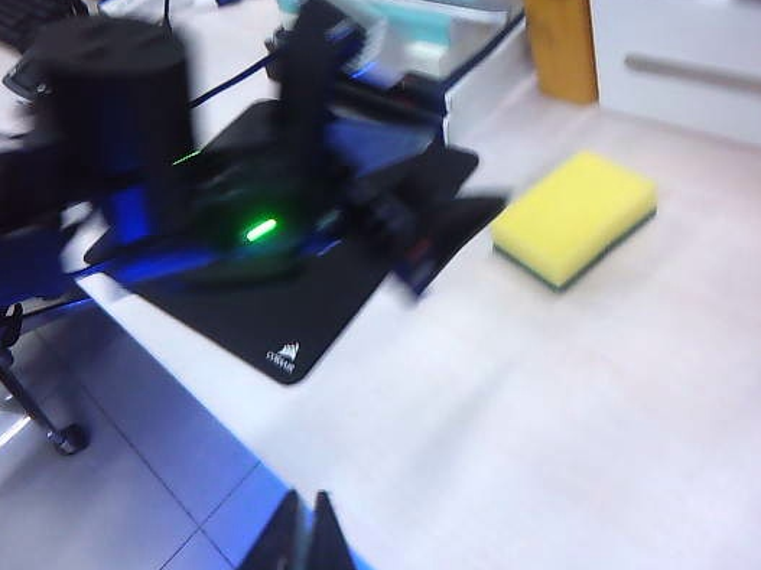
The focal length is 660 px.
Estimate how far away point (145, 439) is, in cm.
144.1
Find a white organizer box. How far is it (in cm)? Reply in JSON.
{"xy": [709, 62], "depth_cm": 47.5}
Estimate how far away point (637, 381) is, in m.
0.407
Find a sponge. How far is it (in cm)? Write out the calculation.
Pixel: (591, 202)
Edge pixels: (517, 262), (629, 170)
Size in pixels = sqrt((629 - 517)^2 + (262 - 170)^2) = 145 px
Actual size ≈ 10.6 cm
Depth = focal length * actual size / size in pixels = 660 * 10.6 / 145 = 48.2 cm
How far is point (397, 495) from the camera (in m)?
0.407
